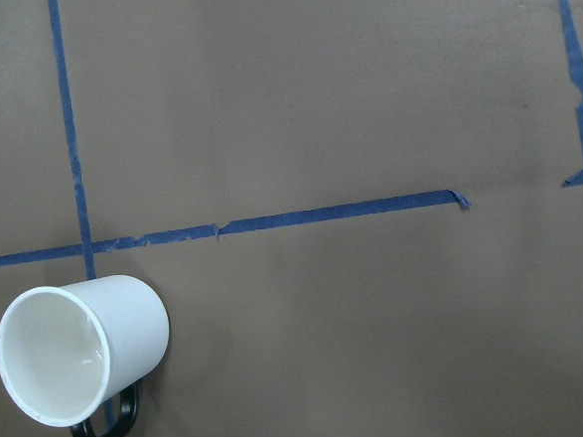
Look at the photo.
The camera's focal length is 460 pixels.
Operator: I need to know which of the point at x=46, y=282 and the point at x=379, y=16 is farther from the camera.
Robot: The point at x=46, y=282.
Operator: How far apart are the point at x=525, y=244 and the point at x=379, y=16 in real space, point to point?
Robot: 189 millimeters.
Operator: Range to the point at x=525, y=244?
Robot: 308 millimeters.
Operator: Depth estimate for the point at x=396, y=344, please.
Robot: 334 millimeters.
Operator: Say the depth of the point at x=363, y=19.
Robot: 333 millimeters.
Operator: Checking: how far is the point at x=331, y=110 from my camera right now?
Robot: 341 millimeters.
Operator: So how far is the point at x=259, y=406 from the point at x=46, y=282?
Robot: 223 millimeters.
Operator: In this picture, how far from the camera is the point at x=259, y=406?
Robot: 364 millimeters.
